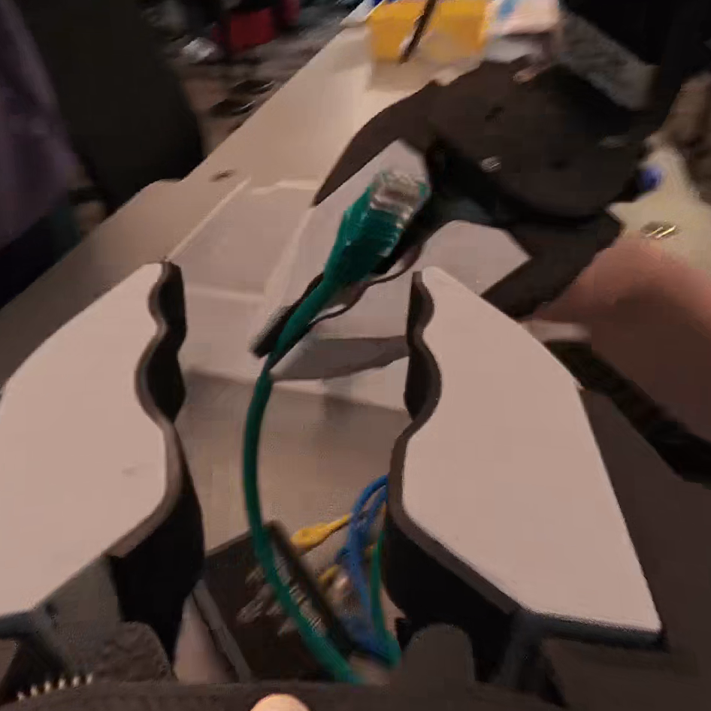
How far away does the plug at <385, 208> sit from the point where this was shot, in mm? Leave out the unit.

138

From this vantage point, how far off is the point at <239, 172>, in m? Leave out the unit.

0.987

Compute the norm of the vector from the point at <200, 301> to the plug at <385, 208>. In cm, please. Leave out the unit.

36.3

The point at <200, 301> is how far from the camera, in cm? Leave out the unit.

47.5

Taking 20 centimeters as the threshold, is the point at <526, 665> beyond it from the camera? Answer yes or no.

No

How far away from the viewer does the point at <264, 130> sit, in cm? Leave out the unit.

114.4

